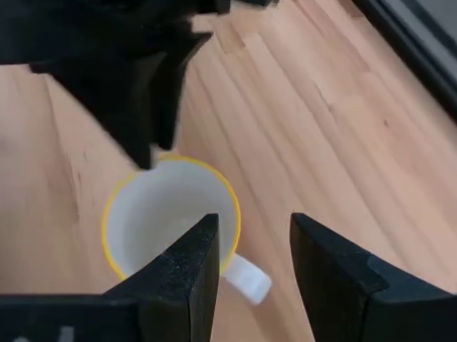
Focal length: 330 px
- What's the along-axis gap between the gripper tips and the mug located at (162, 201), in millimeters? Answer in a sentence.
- The remaining forward travel before the fingers are even with the mug located at (162, 201) is 103 mm.
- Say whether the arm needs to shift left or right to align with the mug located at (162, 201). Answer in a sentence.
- Relative to the end effector, the mug located at (162, 201) falls on the left.
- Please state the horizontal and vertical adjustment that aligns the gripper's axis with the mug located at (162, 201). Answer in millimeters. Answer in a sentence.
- To line the gripper up with the mug located at (162, 201) in its own frame, it should move 55 mm left and 40 mm down.
